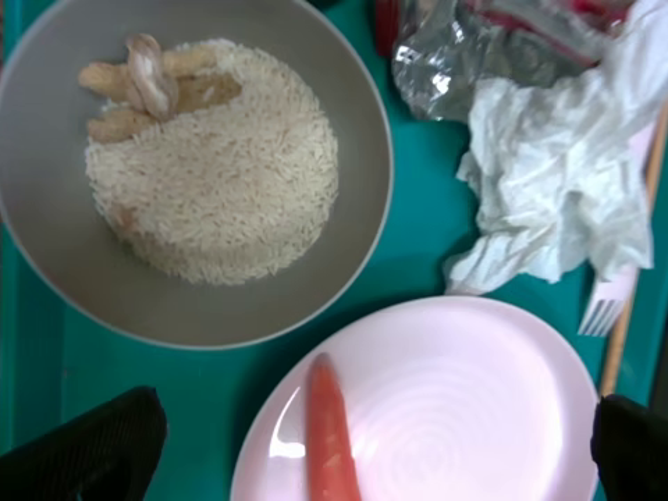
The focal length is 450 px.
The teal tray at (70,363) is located 16 centimeters from the end effector's fingertips.
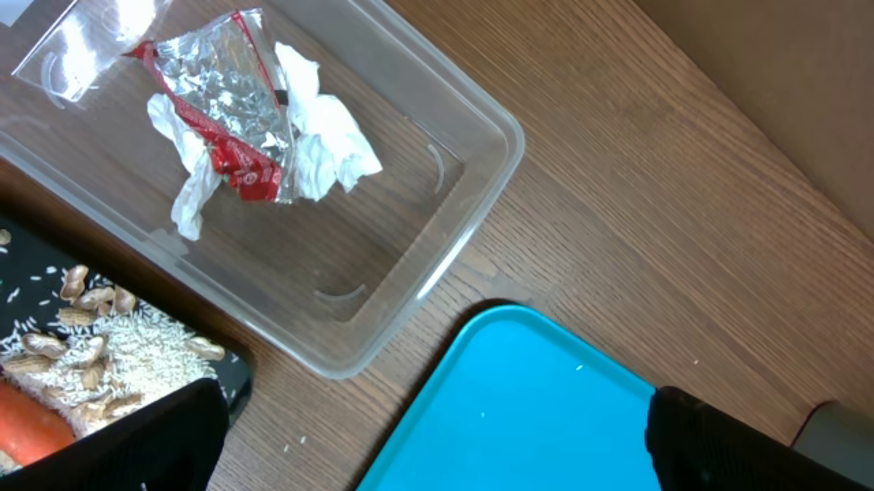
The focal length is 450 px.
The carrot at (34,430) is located 33 centimeters from the end effector's fingertips.
